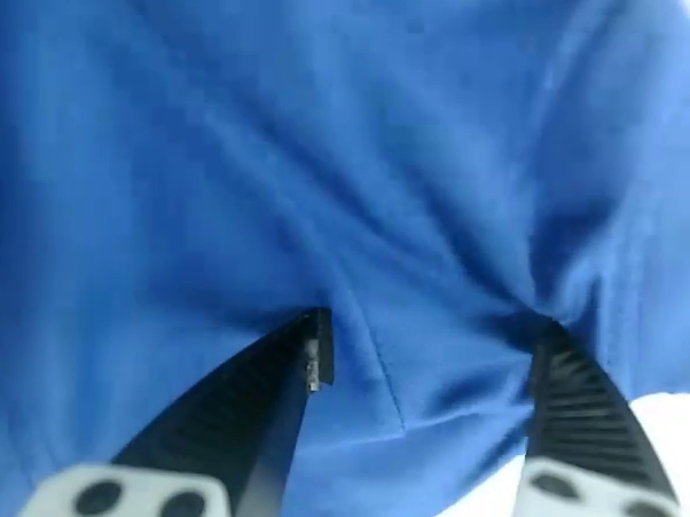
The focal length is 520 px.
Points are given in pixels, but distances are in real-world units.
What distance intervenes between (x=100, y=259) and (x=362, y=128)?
6.7 cm

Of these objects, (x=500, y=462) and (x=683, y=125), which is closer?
(x=683, y=125)

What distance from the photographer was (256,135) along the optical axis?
0.376 feet

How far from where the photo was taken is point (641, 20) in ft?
0.35

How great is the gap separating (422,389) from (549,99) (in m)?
0.07

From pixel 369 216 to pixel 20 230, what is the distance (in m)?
0.08

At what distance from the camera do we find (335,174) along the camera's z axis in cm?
11.7

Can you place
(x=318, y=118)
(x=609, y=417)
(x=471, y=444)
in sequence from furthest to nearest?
1. (x=471, y=444)
2. (x=318, y=118)
3. (x=609, y=417)

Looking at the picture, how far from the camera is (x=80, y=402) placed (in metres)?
0.13

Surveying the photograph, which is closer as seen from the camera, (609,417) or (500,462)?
(609,417)

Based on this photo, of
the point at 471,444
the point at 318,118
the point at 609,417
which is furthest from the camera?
the point at 471,444

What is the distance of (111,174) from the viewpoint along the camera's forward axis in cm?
11.5

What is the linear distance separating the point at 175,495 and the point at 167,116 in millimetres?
76

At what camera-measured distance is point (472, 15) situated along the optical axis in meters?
0.10

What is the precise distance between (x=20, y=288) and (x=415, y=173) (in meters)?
0.09

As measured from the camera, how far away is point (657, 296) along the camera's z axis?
0.13 m

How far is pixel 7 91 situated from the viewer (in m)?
0.10

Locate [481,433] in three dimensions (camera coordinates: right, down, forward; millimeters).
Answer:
(37, 47, 138)

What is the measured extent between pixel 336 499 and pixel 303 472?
0.01 meters

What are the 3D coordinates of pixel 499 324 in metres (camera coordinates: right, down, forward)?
(0.038, 0.017, 0.128)

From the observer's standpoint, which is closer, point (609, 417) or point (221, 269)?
point (609, 417)

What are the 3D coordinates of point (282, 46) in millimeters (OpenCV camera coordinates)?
(-13, -43, 106)

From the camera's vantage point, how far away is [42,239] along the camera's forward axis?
0.382 feet
